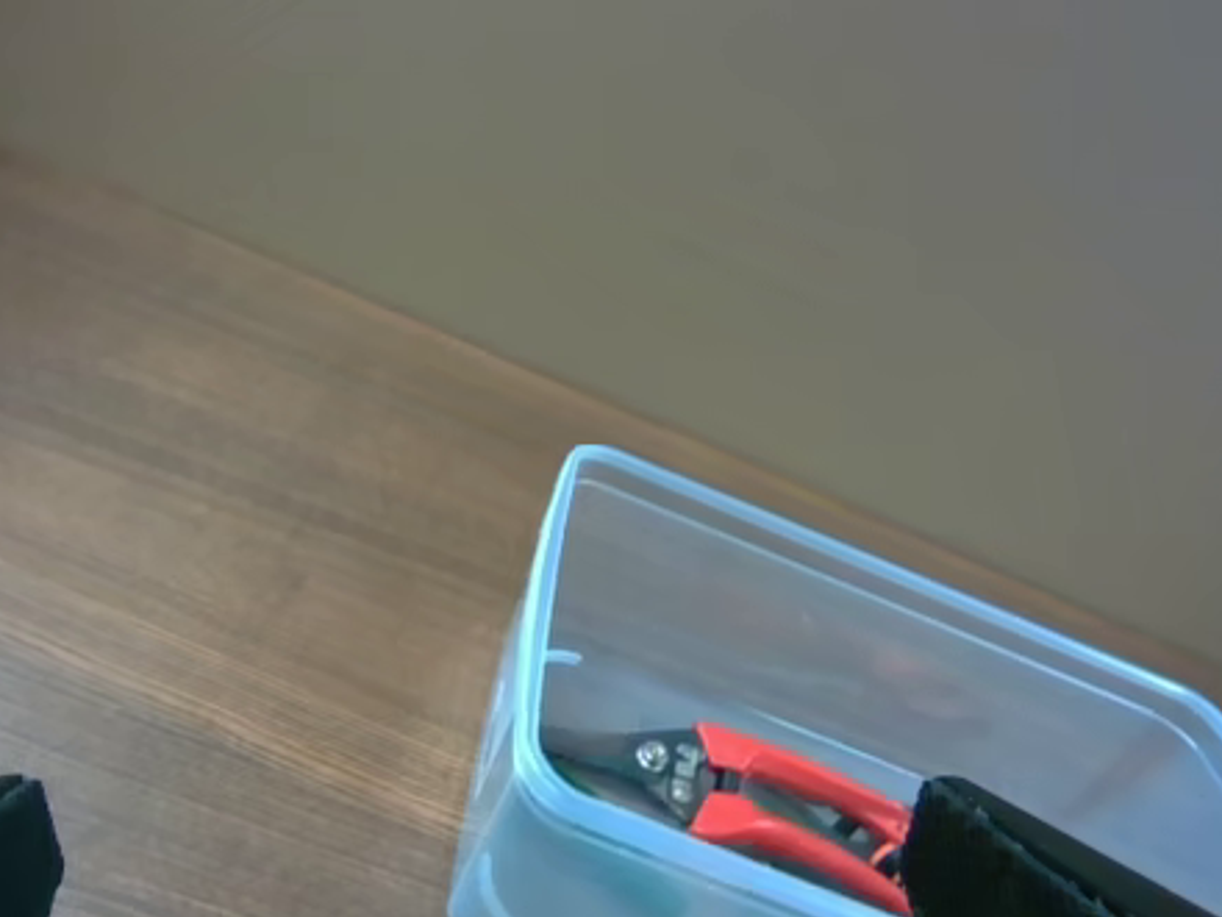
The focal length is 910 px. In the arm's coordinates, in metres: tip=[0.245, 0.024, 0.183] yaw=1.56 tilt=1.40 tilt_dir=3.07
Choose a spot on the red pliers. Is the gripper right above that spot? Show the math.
Red pliers: pixel (767, 804)
Going straight down, the gripper lands: below the image
Gap right in the image: about 0.190 m
Gap up in the image: about 0.168 m
Image right, in the arm's axes = (cos(yaw), sin(yaw)) = (cos(1.56), sin(1.56)) = (0.011, 1.000)
Image up, in the arm's axes = (-sin(yaw), cos(yaw)) = (-1.000, 0.011)
Move = gap right * image right + gap up * image up = 0.190 * (0.011, 1.000) + 0.168 * (-1.000, 0.011) = (-0.166, 0.192) m
Target = tip + move = (0.245, 0.024) + (-0.166, 0.192) = (0.079, 0.216) m
Length of the move = sqrt((-0.166)^2 + 0.192^2) = 0.254 m
Lined up (within 0.02 m)? 0.254 >= 0.02, so no
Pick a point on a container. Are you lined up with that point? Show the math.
Container: pixel (704, 612)
Going straight down, the gripper lands: below the image
Gap right in the image: about 0.161 m
Gap up in the image: about 0.243 m
Image right, in the arm's axes = (cos(yaw), sin(yaw)) = (cos(1.56), sin(1.56)) = (0.011, 1.000)
Image up, in the arm's axes = (-sin(yaw), cos(yaw)) = (-1.000, 0.011)
Move = gap right * image right + gap up * image up = 0.161 * (0.011, 1.000) + 0.243 * (-1.000, 0.011) = (-0.241, 0.164) m
Target = tip + move = (0.245, 0.024) + (-0.241, 0.164) = (0.004, 0.188) m
Length of the move = sqrt((-0.241)^2 + 0.164^2) = 0.292 m
Lined up (within 0.02 m)? 0.292 >= 0.02, so no
